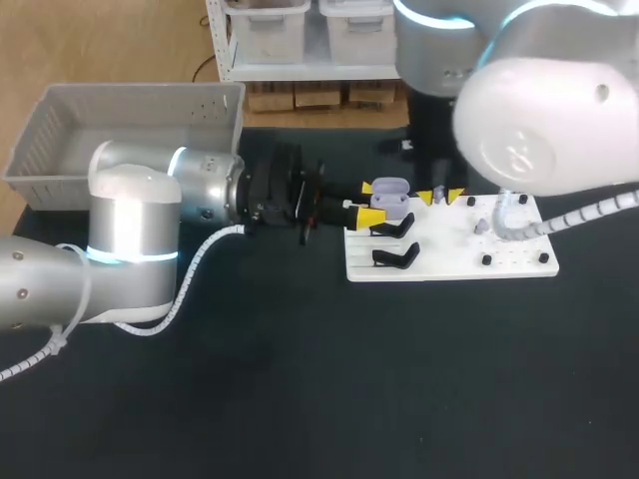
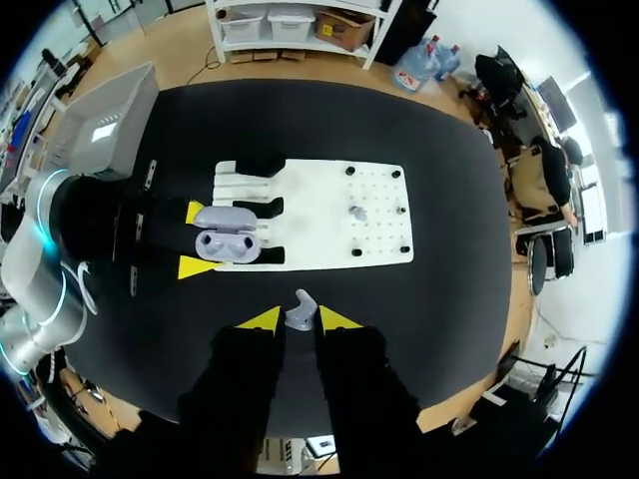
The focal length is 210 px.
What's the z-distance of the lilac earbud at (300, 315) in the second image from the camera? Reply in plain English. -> 10.0 centimetres, roughly.
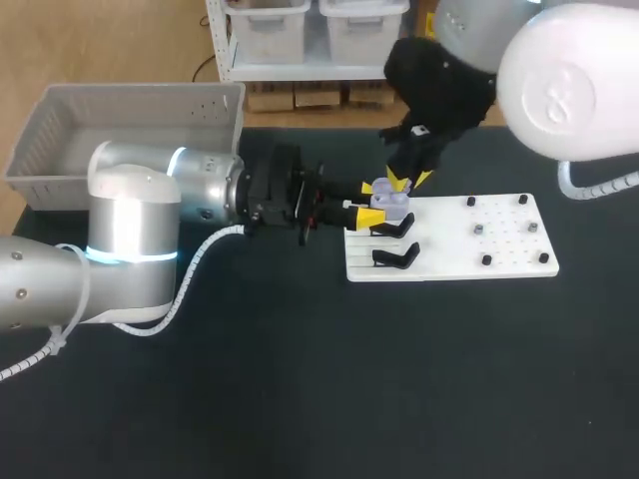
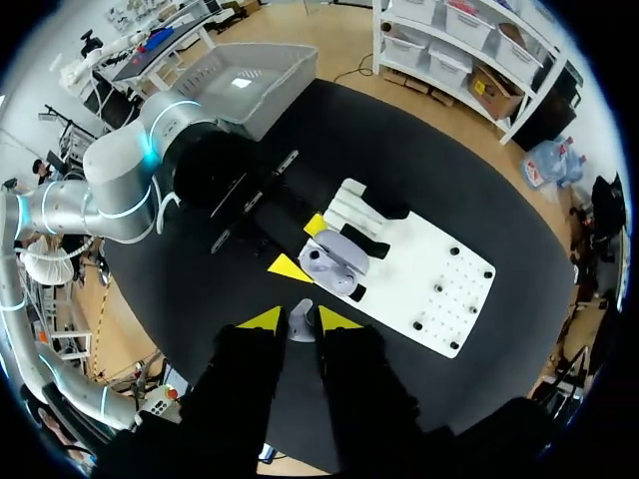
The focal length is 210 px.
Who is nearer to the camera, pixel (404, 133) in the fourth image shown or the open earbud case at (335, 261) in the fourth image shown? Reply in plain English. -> Should be the open earbud case at (335, 261) in the fourth image shown.
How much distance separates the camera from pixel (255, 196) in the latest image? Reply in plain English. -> About 19.5 centimetres.
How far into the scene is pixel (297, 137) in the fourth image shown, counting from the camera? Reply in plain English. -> About 34.5 centimetres.
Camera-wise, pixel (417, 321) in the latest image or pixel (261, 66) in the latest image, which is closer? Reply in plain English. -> Pixel (417, 321) in the latest image is closer.
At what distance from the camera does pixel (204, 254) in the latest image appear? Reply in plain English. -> Roughly 32.8 centimetres.
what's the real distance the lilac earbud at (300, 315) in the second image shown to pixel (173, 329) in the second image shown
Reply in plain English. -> Best guess: 26.8 centimetres.
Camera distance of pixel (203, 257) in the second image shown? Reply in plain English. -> Roughly 14.6 centimetres.
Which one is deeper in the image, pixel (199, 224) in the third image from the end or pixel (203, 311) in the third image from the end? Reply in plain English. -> Pixel (203, 311) in the third image from the end is the farther one.
